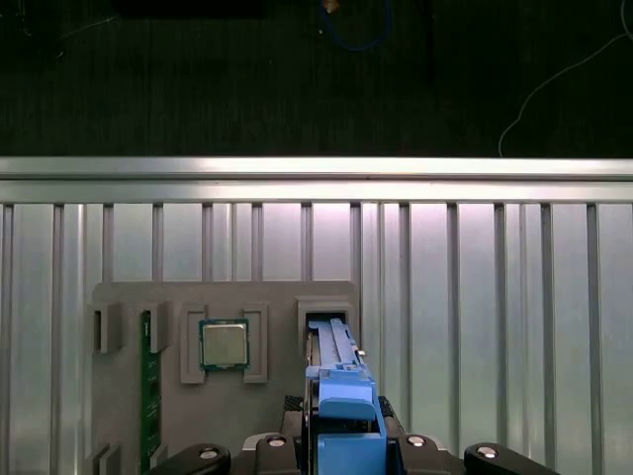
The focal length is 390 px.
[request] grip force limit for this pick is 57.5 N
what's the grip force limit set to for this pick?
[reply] 57.5 N
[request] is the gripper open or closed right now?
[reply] it looks closed, with its blue fingers together.
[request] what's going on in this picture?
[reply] a gripper with blue fingers reaches over a grey holder with computer parts in it, on a ribbed metal table.
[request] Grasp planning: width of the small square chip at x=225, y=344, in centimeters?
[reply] Somewhere near 3.6 cm.
